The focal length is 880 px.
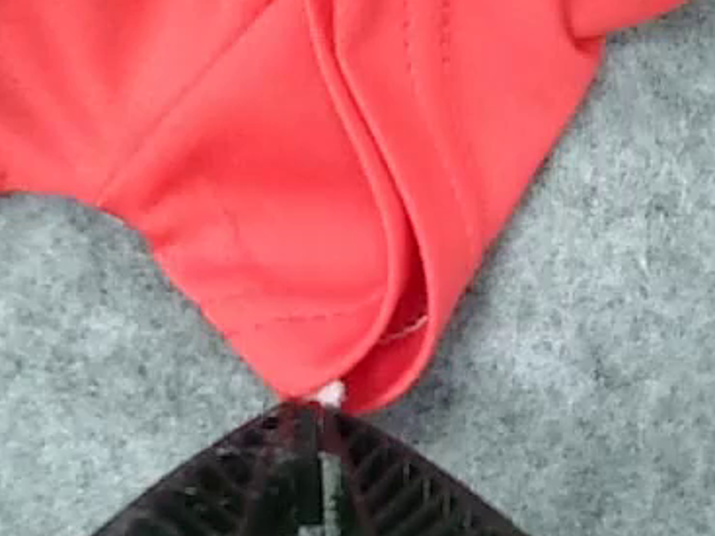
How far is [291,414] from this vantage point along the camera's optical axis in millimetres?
125

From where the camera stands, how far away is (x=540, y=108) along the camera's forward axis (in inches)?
5.29

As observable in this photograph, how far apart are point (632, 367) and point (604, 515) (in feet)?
0.080

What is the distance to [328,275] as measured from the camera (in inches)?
5.12

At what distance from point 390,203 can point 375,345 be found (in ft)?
0.073

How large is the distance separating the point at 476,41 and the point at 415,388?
0.175 feet

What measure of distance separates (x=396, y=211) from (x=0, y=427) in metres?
0.067

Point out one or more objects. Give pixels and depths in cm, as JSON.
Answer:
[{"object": "red shirt", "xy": [154, 32], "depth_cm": 13.2}]

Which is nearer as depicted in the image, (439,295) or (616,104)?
(439,295)

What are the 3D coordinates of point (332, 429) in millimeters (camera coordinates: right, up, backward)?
(-4, -23, -122)

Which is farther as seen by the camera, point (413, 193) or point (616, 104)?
point (616, 104)

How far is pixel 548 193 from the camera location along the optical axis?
14.4cm

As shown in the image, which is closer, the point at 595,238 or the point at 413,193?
the point at 413,193

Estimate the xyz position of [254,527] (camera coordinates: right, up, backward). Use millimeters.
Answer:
(-12, -30, -100)

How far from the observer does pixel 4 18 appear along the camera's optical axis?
129 millimetres

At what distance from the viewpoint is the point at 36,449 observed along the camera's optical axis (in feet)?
0.434

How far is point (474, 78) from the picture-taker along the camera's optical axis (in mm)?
130

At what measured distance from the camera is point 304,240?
0.130 metres
